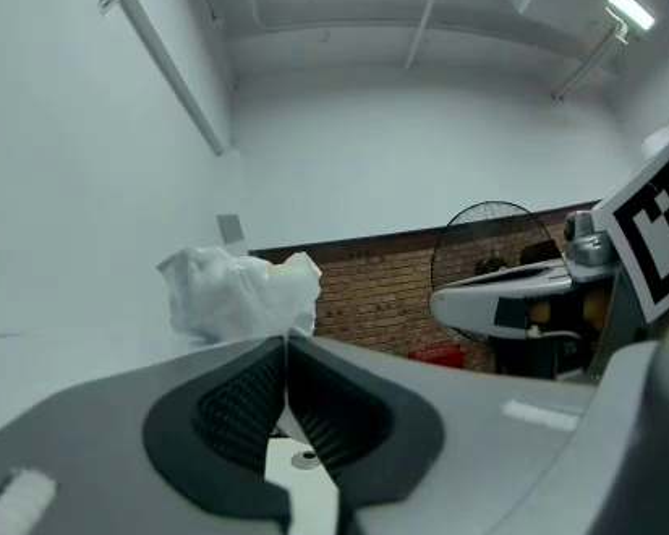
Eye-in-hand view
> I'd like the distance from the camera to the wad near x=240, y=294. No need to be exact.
11 centimeters
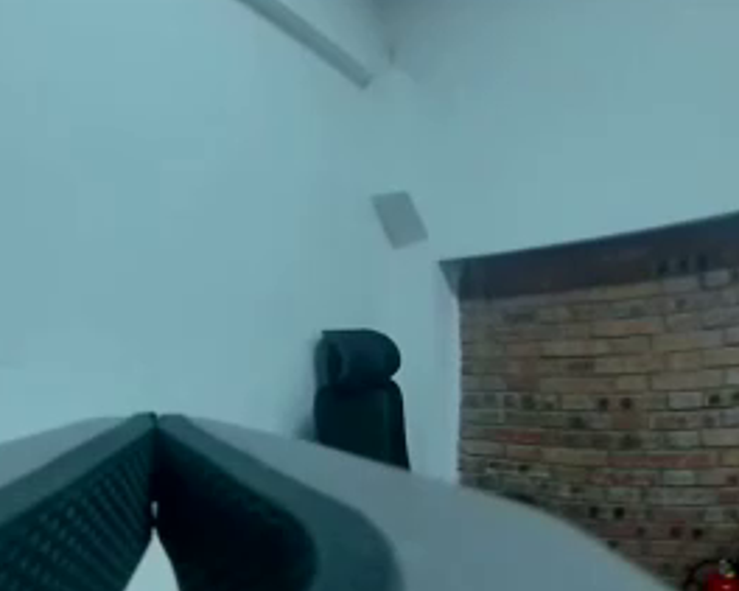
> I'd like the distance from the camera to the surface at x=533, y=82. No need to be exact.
151 centimeters
